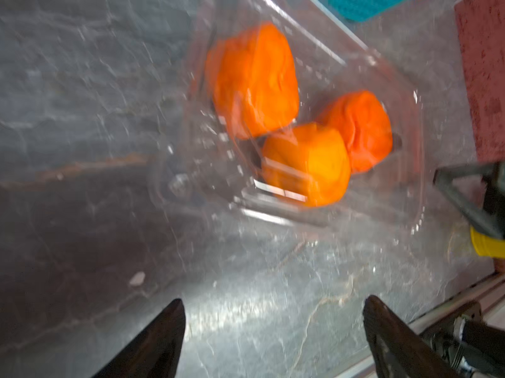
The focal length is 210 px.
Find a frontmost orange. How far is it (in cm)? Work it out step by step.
Location: (305, 159)
Edge pixels: (263, 177), (347, 156)
Span in pixels = √((347 - 263)² + (177 - 156)²) = 87 px
True span ≈ 7.0 cm
Distance from the camera = focal length · true span / span in pixels = 210 · 7.0 / 87 = 16.9 cm
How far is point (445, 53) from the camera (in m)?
0.499
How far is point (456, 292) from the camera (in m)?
0.376
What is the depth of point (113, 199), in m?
0.140
